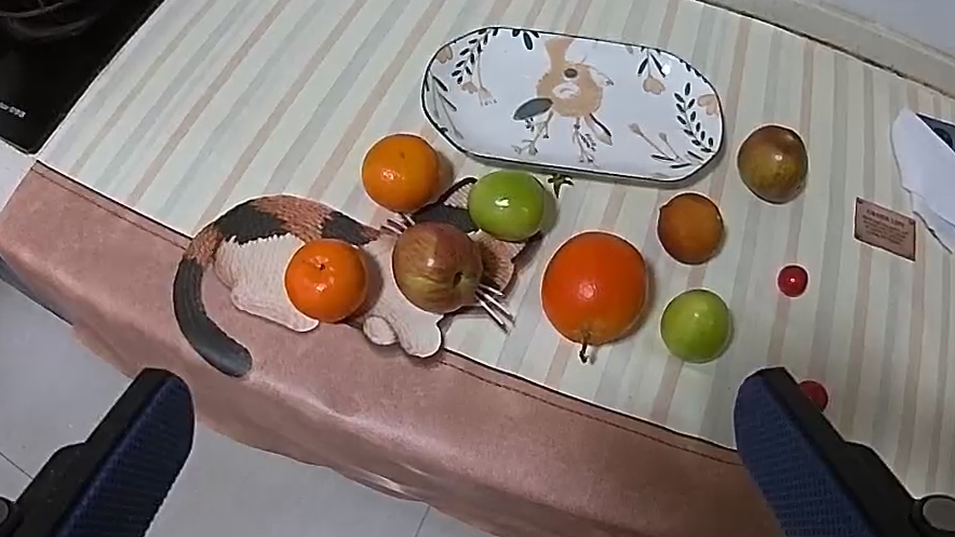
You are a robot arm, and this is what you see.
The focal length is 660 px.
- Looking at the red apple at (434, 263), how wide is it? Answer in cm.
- about 6 cm
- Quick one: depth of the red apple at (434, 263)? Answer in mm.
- about 460 mm
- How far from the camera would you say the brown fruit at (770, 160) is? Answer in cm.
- about 52 cm
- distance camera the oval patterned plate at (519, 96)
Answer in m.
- about 0.61 m
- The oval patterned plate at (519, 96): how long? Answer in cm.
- about 28 cm
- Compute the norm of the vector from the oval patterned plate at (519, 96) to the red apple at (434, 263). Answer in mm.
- about 213 mm
